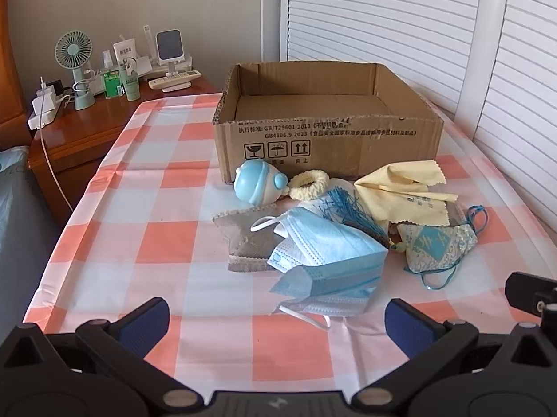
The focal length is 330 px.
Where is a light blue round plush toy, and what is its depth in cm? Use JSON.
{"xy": [260, 184], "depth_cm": 30.8}
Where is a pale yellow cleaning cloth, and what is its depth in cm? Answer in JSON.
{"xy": [396, 194], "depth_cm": 32.7}
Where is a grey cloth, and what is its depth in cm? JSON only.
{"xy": [250, 250], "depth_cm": 26.6}
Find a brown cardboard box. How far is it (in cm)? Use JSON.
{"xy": [346, 120], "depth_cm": 31.3}
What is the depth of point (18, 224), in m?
0.476
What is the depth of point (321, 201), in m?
0.324
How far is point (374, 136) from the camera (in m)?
0.327
